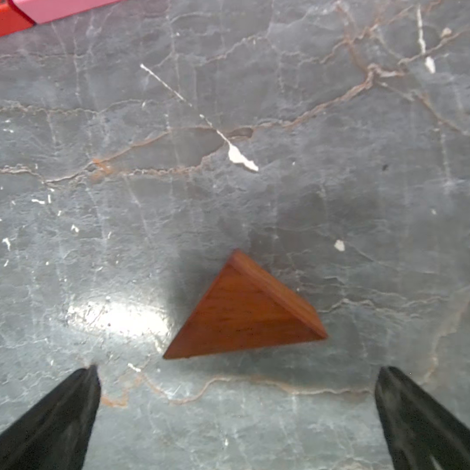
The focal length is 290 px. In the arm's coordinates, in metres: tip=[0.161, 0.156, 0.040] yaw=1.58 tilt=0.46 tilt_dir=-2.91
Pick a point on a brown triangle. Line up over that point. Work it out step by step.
Brown triangle: at (251, 313)
Where the gripper would land: (248, 337)
Offset right in the picture: about 0.003 m
Offset up in the picture: about 0.020 m
Picture right, in the arm's axes = (cos(yaw), sin(yaw)) = (cos(1.58), sin(1.58)) = (-0.009, 1.000)
Picture up, in the arm's axes = (-sin(yaw), cos(yaw)) = (-1.000, -0.009)
Move = offset right * picture right + offset up * picture up = 0.003 * (-0.009, 1.000) + 0.020 * (-1.000, -0.009) = (-0.020, 0.003) m
Target = tip + move = (0.161, 0.156) + (-0.020, 0.003) = (0.141, 0.159) m
Distance to move = sqrt((-0.020)^2 + 0.003^2) = 0.02022 m
Lined up to begin with (within 0.02 m)? 0.02022 >= 0.02, so no
